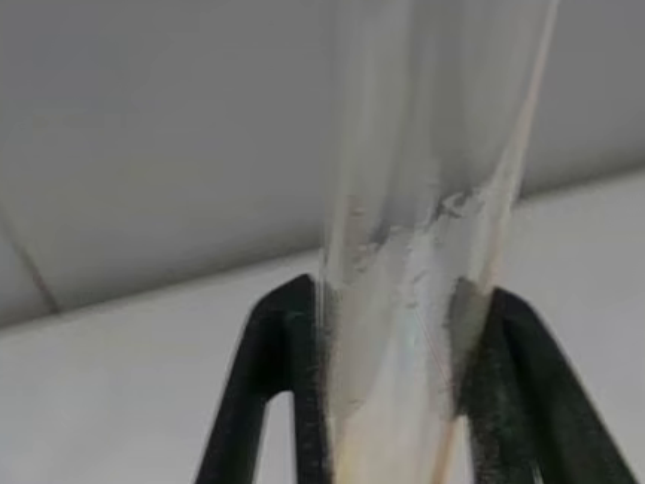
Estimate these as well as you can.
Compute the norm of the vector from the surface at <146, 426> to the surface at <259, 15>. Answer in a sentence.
The segment joining the surface at <146, 426> and the surface at <259, 15> has a length of 6.1 inches.
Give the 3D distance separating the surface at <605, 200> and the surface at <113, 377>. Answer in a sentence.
From the surface at <605, 200> to the surface at <113, 377> it is 8.4 inches.
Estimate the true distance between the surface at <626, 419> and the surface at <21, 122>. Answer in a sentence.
Going straight from the surface at <626, 419> to the surface at <21, 122> covers 9.2 inches.
